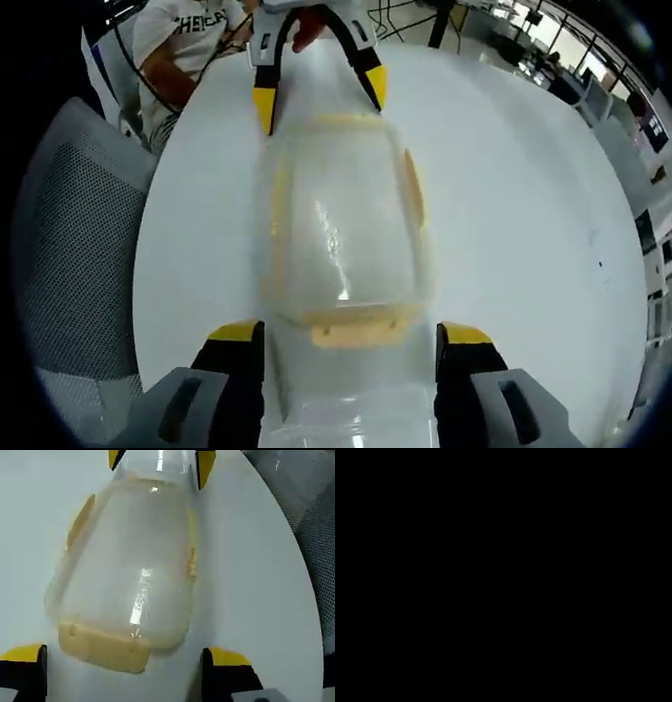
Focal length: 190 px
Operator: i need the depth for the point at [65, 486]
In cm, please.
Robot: about 21.5 centimeters
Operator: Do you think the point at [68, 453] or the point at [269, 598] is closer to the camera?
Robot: the point at [269, 598]
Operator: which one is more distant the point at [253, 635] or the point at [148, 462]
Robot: the point at [148, 462]
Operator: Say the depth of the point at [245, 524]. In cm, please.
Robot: about 21.4 centimeters
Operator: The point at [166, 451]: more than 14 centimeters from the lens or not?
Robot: yes
